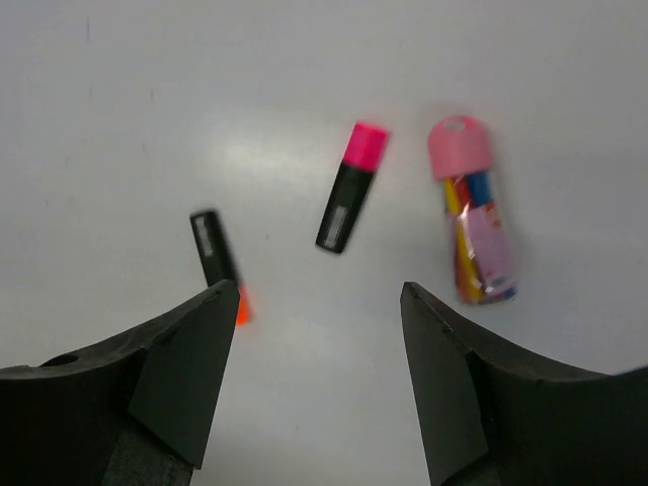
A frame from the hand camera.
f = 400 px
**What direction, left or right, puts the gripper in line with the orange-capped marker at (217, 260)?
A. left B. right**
A

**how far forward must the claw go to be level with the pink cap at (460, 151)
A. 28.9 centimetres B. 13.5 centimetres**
B

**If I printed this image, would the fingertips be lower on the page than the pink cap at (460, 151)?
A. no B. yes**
B

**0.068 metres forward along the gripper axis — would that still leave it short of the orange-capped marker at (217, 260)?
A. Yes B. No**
A

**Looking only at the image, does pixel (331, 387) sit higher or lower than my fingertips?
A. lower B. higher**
A

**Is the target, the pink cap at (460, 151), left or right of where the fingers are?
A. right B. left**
A

